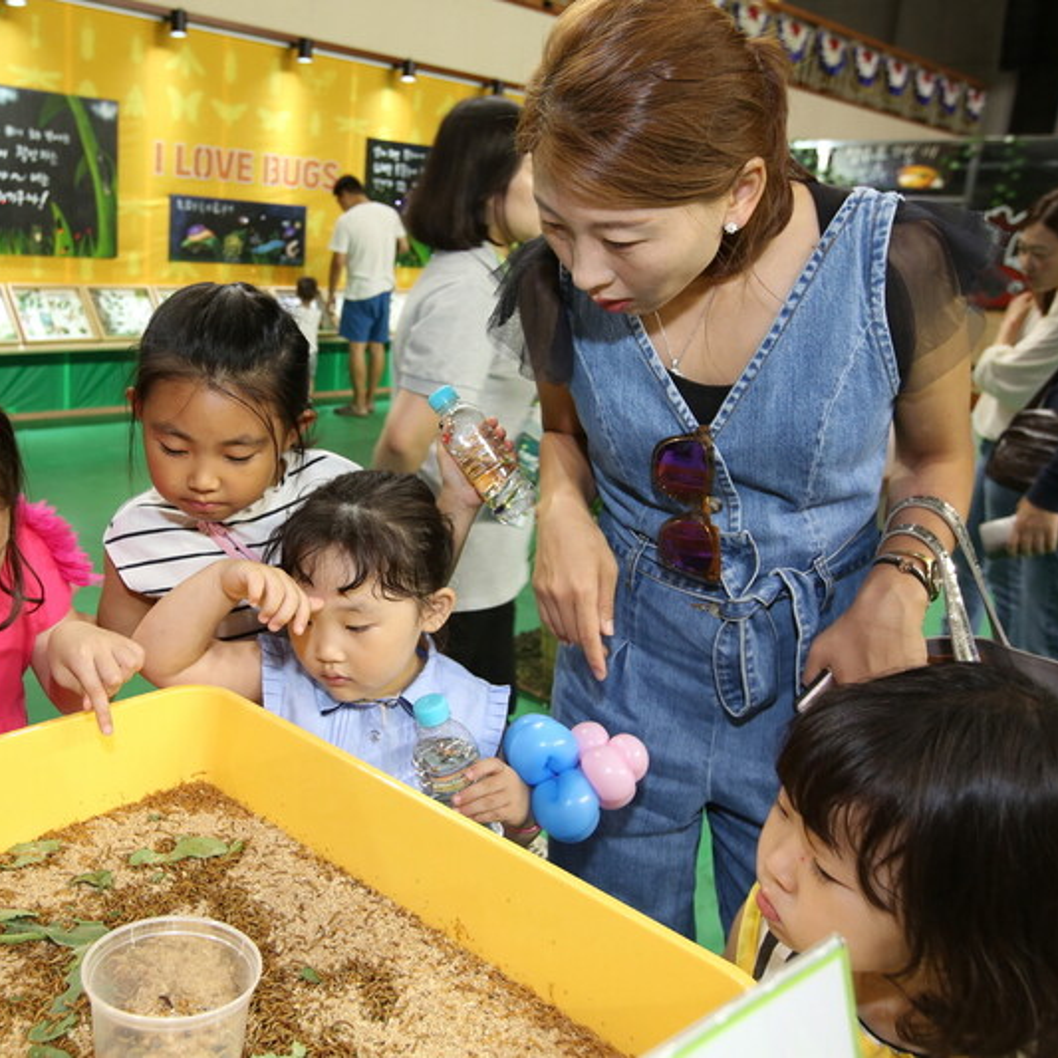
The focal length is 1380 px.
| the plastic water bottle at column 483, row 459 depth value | 1.48 m. |
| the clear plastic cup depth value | 0.89 m. |
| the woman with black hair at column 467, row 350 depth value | 1.79 m. |
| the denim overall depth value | 1.19 m. |
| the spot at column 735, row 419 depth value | 1.15 m. |
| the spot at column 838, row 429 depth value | 1.12 m. |
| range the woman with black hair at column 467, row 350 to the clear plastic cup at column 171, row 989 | 1.08 m. |
